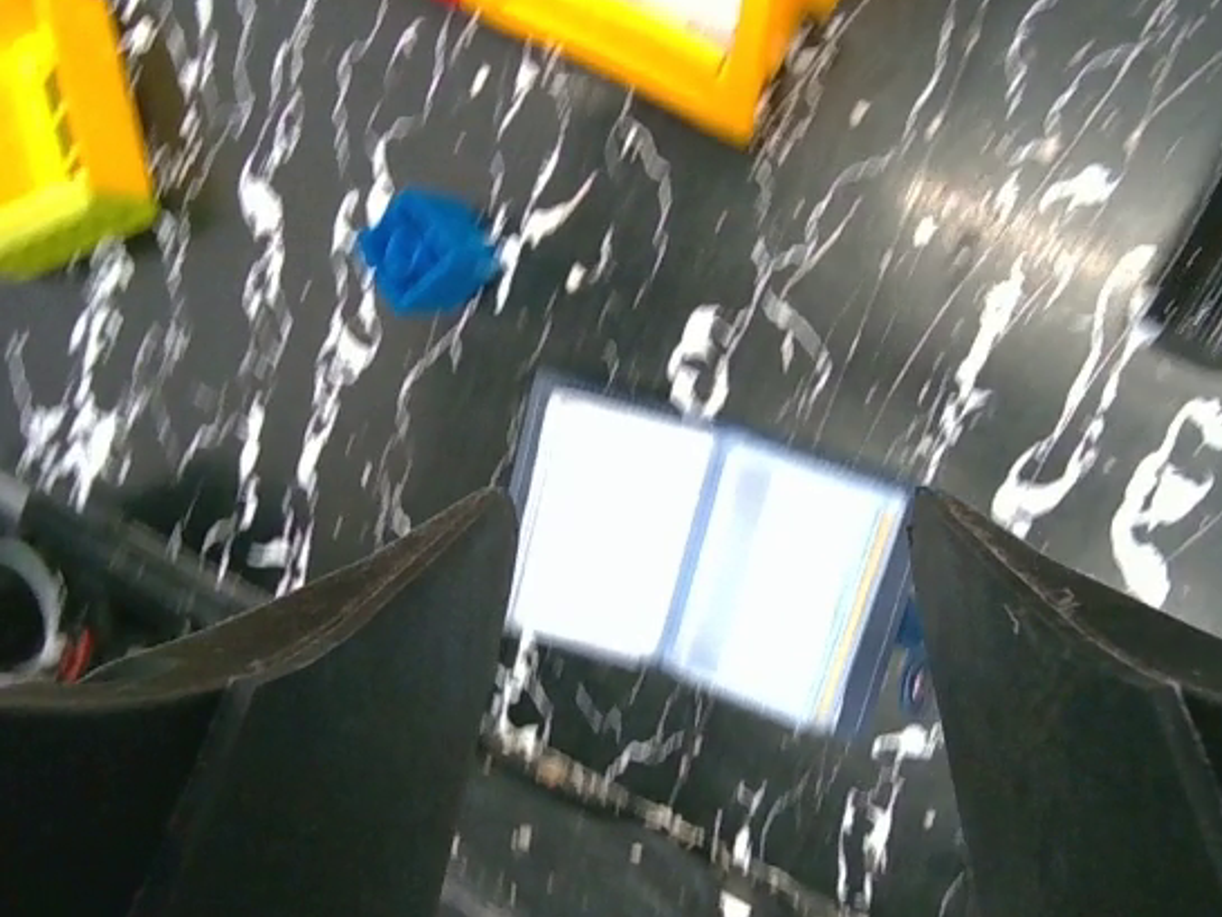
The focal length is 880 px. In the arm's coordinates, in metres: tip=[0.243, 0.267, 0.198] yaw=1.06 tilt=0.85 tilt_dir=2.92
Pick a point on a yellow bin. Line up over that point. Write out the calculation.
Yellow bin: at (77, 191)
Where the gripper would land: (864, 422)
Error right in the image ~ -0.333 m
Error up in the image ~ 0.092 m
Image right, in the arm's axes = (cos(yaw), sin(yaw)) = (cos(1.06), sin(1.06)) = (0.489, 0.872)
Image up, in the arm's axes = (-sin(yaw), cos(yaw)) = (-0.872, 0.489)
Move = error right * image right + error up * image up = -0.333 * (0.489, 0.872) + 0.092 * (-0.872, 0.489) = (-0.243, -0.245) m
Target = tip + move = (0.243, 0.267) + (-0.243, -0.245) = (0.000, 0.022) m
Length of the move = sqrt((-0.243)**2 + (-0.245)**2) = 0.345 m
Already lined up (within 0.02 m)? 0.345 >= 0.02, so no
